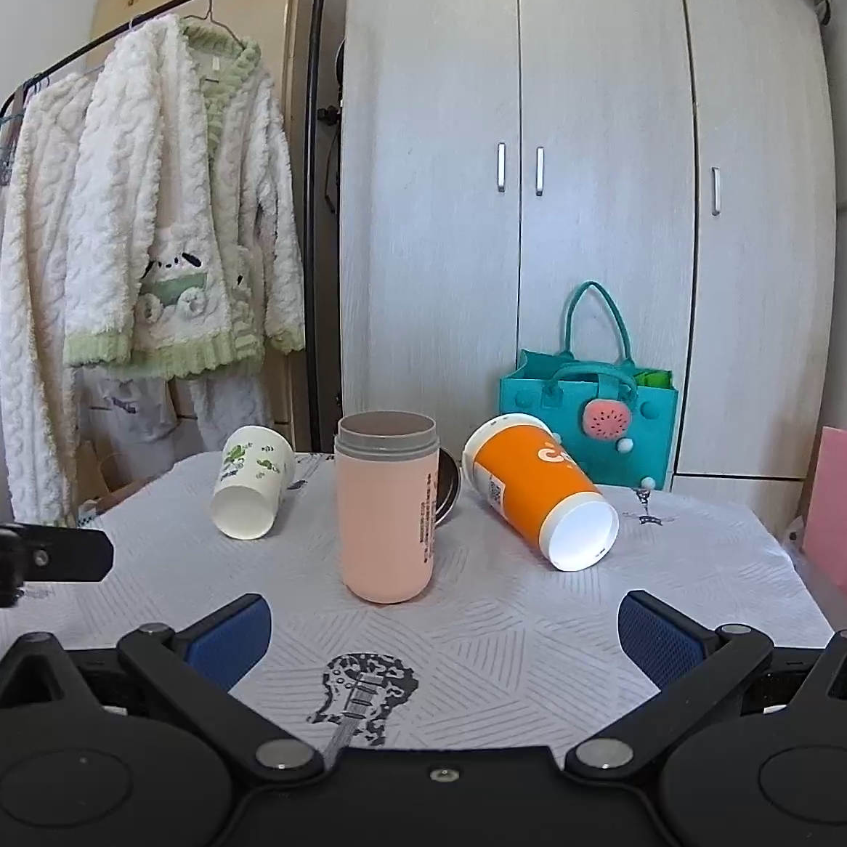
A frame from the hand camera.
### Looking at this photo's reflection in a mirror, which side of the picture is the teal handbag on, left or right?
left

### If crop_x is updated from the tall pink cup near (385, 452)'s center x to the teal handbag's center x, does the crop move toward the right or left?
right

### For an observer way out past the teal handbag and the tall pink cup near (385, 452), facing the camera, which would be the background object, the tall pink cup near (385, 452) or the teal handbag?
the tall pink cup

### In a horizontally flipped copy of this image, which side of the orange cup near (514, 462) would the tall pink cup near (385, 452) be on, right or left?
right

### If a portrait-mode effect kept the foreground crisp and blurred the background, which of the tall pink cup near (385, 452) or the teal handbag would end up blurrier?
the teal handbag

